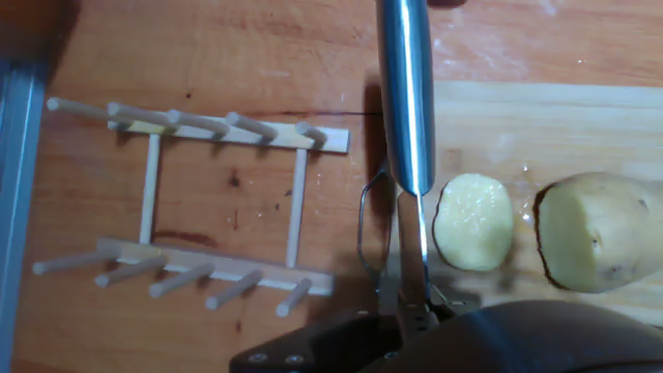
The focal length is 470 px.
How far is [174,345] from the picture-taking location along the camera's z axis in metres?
0.425

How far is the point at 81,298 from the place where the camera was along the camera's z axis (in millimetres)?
435

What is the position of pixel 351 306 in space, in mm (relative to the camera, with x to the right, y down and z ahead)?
(11, 101, 401)

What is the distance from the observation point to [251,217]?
41.5 centimetres

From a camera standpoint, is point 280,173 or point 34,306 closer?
point 280,173

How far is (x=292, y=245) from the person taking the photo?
0.407 metres

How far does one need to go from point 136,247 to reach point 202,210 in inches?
2.53

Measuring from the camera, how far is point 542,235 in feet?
1.129

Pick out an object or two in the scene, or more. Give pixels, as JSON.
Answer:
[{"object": "blade", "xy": [403, 104]}]

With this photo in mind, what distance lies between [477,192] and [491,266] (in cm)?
6.1

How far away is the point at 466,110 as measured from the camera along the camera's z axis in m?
0.377

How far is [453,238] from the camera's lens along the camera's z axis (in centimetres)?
37.7

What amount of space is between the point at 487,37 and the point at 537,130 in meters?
0.088

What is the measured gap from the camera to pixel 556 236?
320 millimetres

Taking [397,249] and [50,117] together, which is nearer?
[397,249]

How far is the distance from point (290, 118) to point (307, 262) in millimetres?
127

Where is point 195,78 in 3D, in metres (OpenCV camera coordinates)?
(-0.128, -0.099, 0.420)
